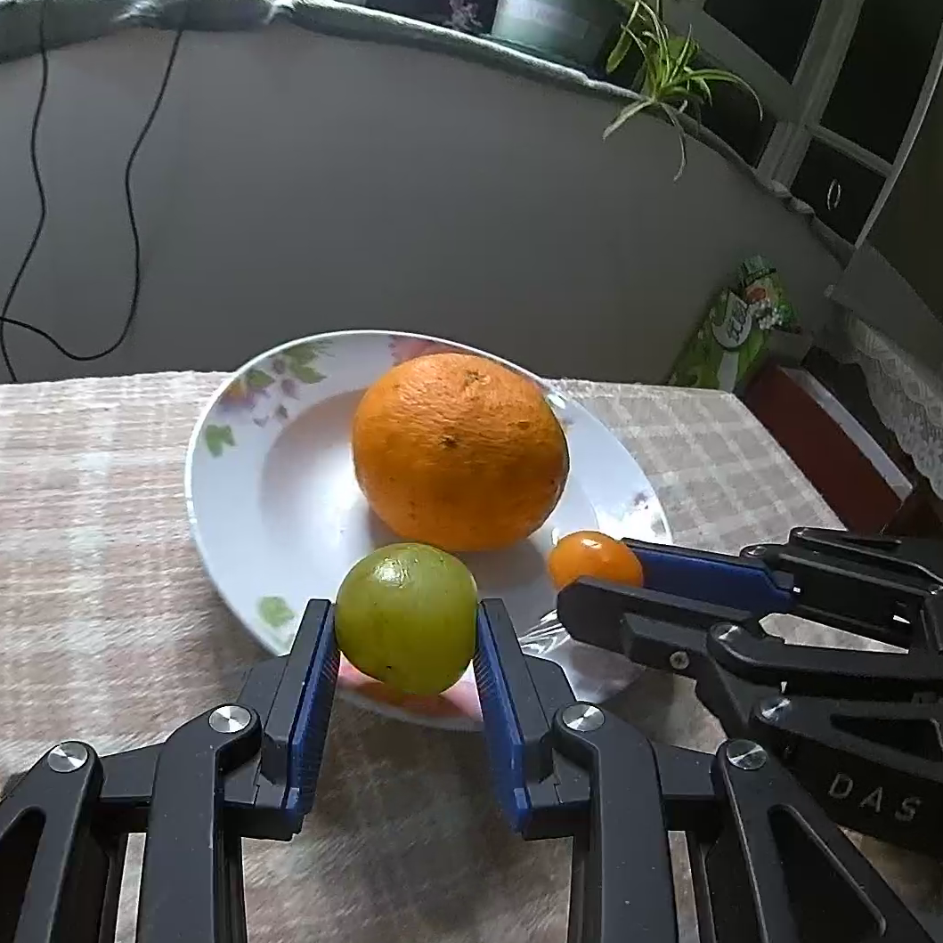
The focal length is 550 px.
> After mirroring the image left-to-right, is the white floral plate @ 248,471 on the left or right side?
Right.
> With one ping from a sonar on the camera, would it pick up the echo off the green round fruit @ 406,618 before the one off the large orange @ 459,451?
Yes.
